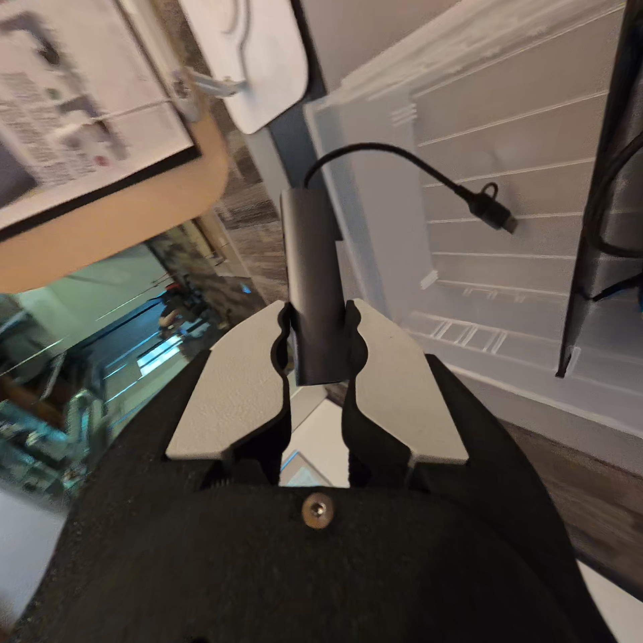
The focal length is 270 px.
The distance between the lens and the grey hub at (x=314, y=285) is 13.4cm.
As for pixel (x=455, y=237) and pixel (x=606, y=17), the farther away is pixel (x=455, y=237).
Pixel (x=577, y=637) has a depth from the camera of 3.8cm.
